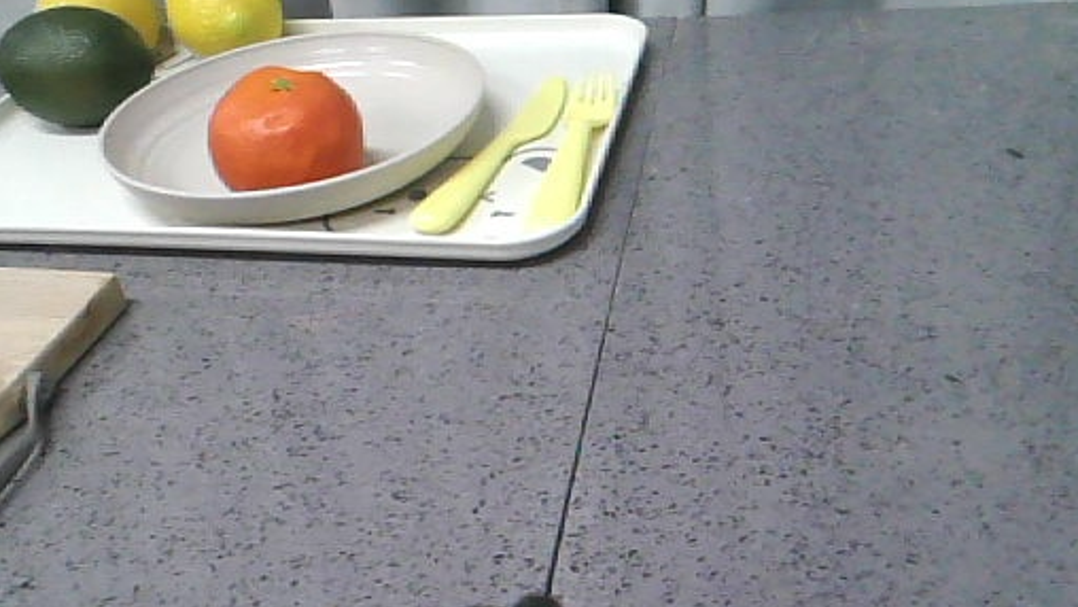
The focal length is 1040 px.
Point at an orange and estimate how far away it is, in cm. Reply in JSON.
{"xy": [287, 124], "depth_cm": 46.8}
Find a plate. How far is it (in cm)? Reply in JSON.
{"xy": [414, 85], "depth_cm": 60.8}
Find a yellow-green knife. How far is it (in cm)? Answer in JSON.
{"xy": [453, 198], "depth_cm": 48.9}
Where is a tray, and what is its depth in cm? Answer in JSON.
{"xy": [9, 177], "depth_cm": 57.1}
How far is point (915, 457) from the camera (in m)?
0.338
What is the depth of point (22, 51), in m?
0.576
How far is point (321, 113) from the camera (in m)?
0.475
